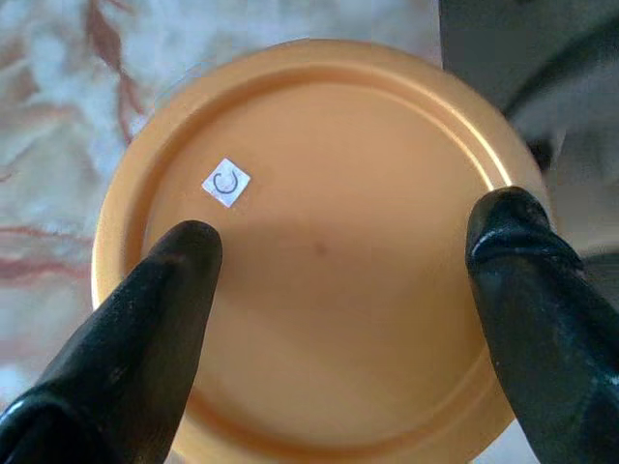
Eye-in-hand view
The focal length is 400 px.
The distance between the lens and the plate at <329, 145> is 114 millimetres.
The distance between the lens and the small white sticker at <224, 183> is 112 millimetres.
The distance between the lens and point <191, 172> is 113 millimetres.
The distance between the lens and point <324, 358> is 100 millimetres.
